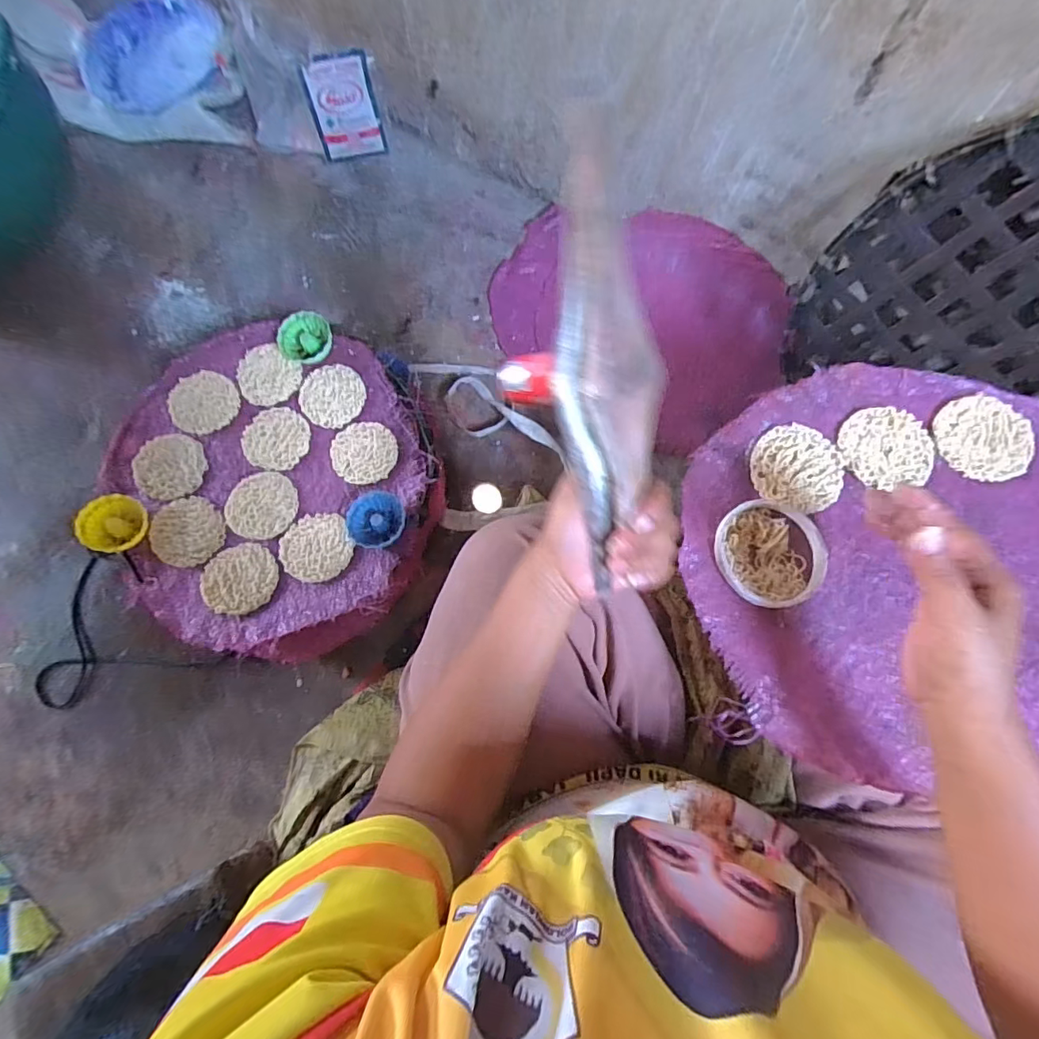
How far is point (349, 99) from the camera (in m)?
0.722
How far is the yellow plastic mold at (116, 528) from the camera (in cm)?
55.0
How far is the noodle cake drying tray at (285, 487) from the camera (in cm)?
61.8
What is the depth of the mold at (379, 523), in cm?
56.5
